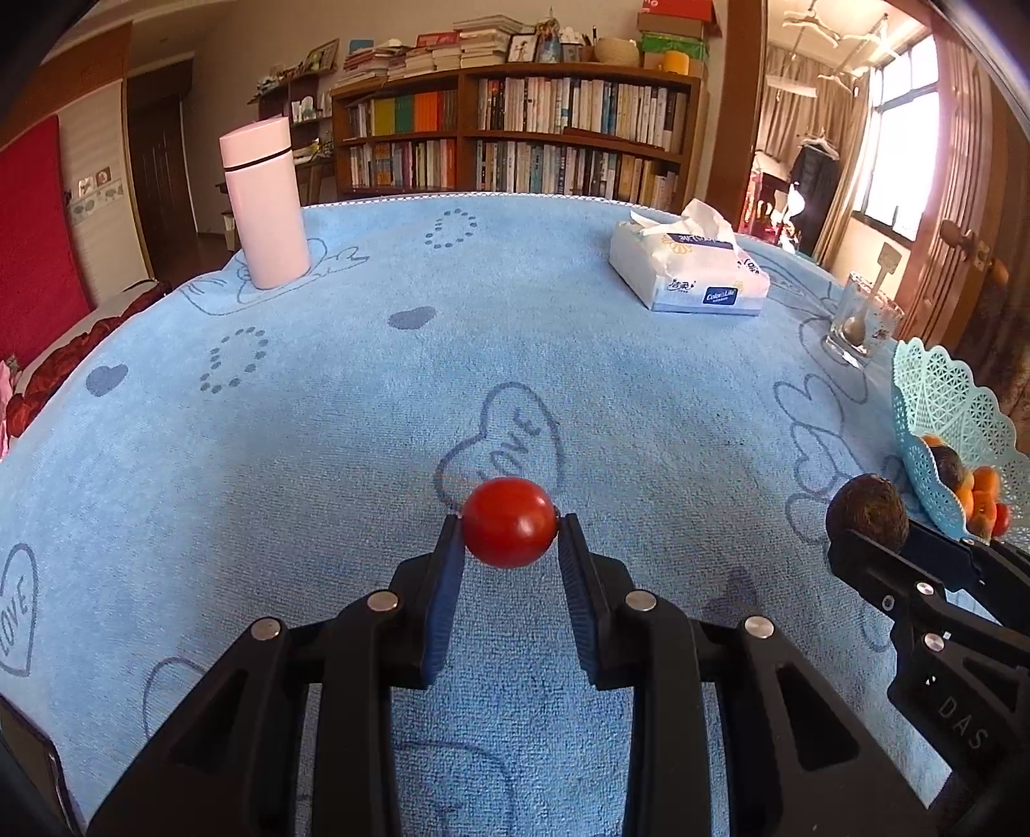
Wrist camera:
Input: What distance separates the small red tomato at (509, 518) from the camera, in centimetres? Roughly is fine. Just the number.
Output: 11
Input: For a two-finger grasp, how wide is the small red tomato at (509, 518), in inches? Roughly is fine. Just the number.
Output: 1
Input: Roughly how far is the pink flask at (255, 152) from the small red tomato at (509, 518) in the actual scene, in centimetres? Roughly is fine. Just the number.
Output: 34
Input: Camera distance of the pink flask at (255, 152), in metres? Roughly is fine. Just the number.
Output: 0.21
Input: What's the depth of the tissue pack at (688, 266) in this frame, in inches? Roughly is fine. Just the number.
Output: 10
